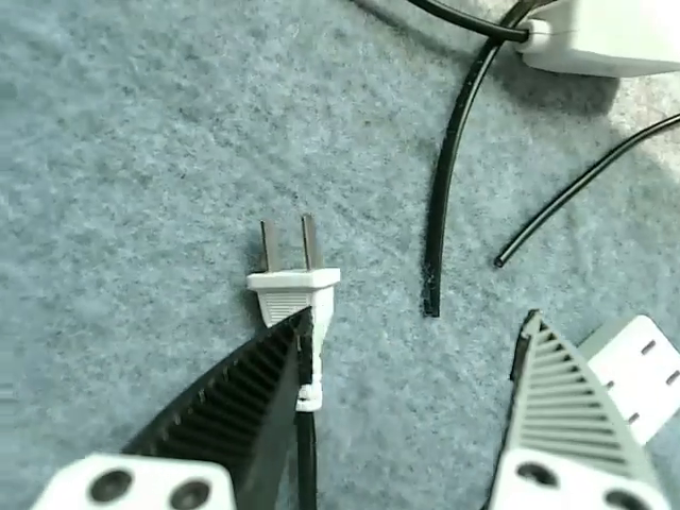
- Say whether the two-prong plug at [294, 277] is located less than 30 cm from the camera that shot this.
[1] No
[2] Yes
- [2] Yes
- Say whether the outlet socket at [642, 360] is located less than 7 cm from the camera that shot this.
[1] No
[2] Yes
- [1] No
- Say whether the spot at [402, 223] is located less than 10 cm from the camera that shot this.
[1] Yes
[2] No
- [2] No
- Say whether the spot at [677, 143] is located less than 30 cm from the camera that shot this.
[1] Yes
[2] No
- [1] Yes
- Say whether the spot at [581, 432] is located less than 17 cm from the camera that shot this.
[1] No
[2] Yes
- [2] Yes
